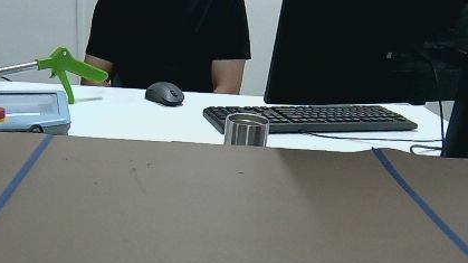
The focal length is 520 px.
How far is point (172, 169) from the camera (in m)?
0.55
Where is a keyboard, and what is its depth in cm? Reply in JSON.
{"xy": [340, 118], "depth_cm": 110.7}
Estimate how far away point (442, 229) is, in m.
0.46
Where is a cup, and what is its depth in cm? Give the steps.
Position in the image: (245, 129)
Edges: (225, 128), (268, 130)
Size in pixels = √((268 - 225)² + (130 - 128)²) = 43 px
Actual size ≈ 5.6 cm
Depth = focal length × actual size / size in pixels = 520 × 5.6 / 43 = 67.7 cm
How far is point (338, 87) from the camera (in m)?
0.71
